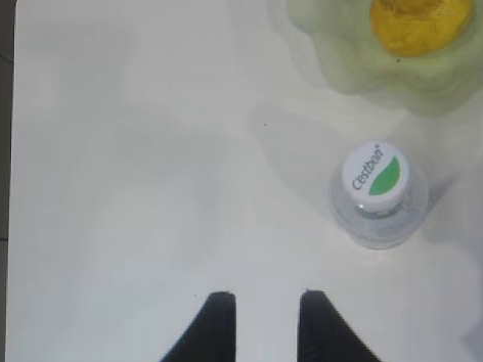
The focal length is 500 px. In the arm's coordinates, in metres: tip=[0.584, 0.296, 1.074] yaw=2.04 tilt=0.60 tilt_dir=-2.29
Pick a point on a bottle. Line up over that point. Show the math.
Bottle: at (377, 189)
Where the gripper would land: (350, 301)
Error right in the image ≈ 0.026 m
Error up in the image ≈ 0.056 m
Image right, in the arm's axes = (cos(yaw), sin(yaw)) = (cos(2.04), sin(2.04)) = (-0.452, 0.892)
Image up, in the arm's axes = (-sin(yaw), cos(yaw)) = (-0.892, -0.452)
Move = error right · image right + error up · image up = 0.026 · (-0.452, 0.892) + 0.056 · (-0.892, -0.452) = (-0.062, -0.002) m
New position = tip + move = (0.584, 0.296) + (-0.062, -0.002) = (0.522, 0.294) m
Length of the move = √((-0.062)² + (-0.002)²) = 0.062 m
Lined up before moving (within 0.02 m)? 0.062 ≥ 0.02, so no
